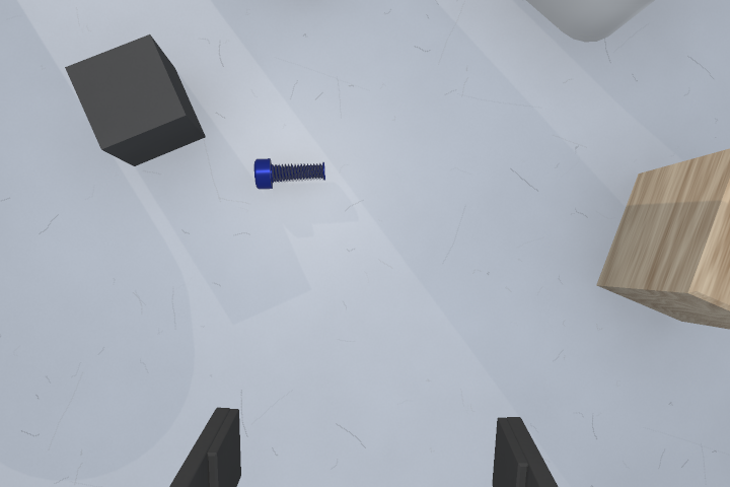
Q: Follow the gripper's pointing line: does it get within 0.04 metres of the spot at pixel (659, 276)?
A: No.
Q: In which lateral direction, left or right, does the bolt at (284, 172) sit relative to the gripper?
A: left
Q: How should I move, left or right, to get my gripper in line with the spot at pixel (46, 206)?
A: left
Q: Relative to the gripper, where exactly is the cube at (135, 101): left/right, above/below, ahead/behind in m? Number only. Use signs: + is right and up and forward.
A: -0.083, 0.092, 0.064
Q: How far is the block at (707, 242) from where the fingertips are in m? Number only.
A: 0.130
Q: Shift the hand to face the spot at pixel (680, 130): how much over and up or down in m? Number only. Positive means right and up.
A: 0.141, 0.083
Q: Determine the vertical component, in the gripper camera image, of the bolt at (284, 172)'s offset from the gripper's pointing line. I need it in m. Number only. Use signs: + is up.
A: 0.066
